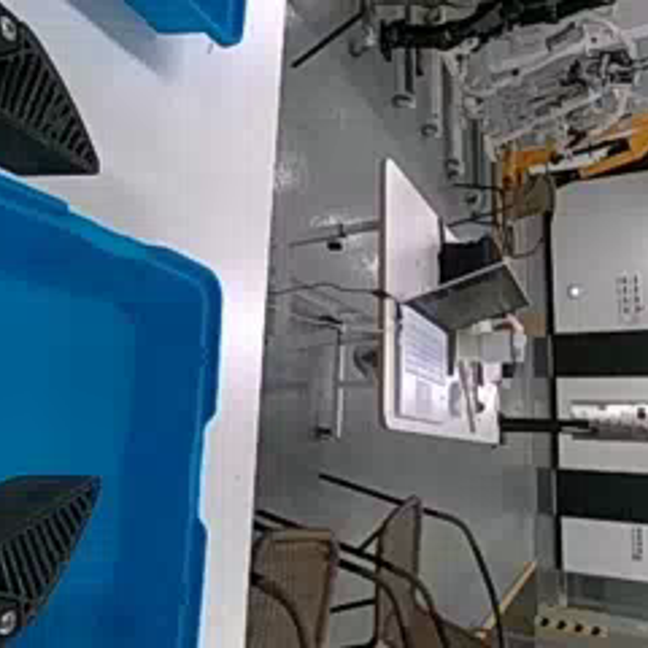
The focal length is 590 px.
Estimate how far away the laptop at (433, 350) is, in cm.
121.2
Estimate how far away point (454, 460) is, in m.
4.289
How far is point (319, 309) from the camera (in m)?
2.290
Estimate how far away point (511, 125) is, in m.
5.188
